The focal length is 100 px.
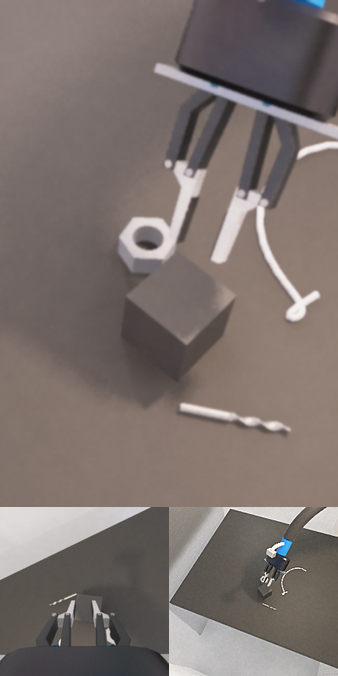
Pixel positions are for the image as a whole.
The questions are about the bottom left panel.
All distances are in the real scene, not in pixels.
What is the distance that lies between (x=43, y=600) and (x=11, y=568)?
539 millimetres

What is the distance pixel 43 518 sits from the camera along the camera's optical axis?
19.80 inches

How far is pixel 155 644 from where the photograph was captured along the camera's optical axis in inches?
8.82

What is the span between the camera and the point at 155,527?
0.323m

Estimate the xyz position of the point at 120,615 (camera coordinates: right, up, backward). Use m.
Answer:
(0.086, -0.057, -0.253)

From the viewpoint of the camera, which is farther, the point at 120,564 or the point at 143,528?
the point at 143,528

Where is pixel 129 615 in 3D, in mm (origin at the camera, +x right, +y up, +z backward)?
(107, -57, -250)

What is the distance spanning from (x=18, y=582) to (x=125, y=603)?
31.8 centimetres

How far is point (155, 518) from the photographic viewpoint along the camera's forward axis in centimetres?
33.4

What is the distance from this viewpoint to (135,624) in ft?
0.793

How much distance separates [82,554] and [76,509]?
0.373 m

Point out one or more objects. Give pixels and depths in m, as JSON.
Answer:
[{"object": "cube", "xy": [85, 607], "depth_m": 0.214}]

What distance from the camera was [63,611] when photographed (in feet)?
0.897

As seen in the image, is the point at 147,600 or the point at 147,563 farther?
the point at 147,563

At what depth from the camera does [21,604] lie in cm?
29.5

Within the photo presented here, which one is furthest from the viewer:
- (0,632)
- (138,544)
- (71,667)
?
(138,544)

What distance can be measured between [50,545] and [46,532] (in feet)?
0.283

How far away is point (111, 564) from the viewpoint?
0.300m
